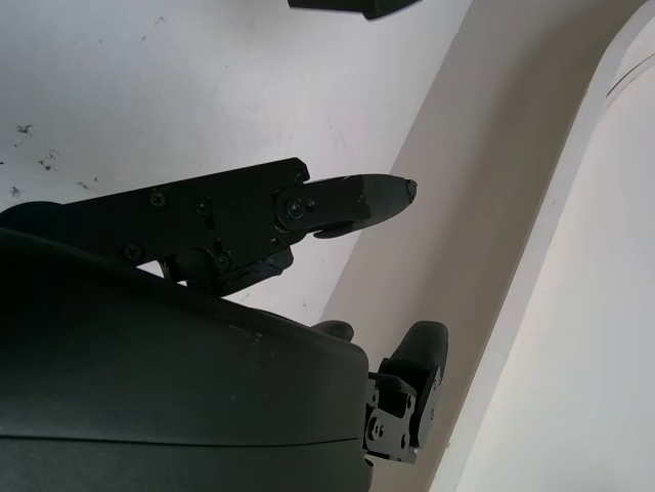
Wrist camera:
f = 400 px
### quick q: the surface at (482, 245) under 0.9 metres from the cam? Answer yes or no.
Yes.

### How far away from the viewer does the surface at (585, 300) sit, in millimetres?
596 millimetres from the camera.

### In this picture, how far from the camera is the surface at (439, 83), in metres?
Somewhere near 0.684 metres.

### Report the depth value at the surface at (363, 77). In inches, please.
The camera is 18.7 inches from the surface at (363, 77).

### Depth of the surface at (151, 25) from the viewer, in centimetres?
Depth: 22.7 centimetres.

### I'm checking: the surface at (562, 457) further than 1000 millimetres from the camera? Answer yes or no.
No.

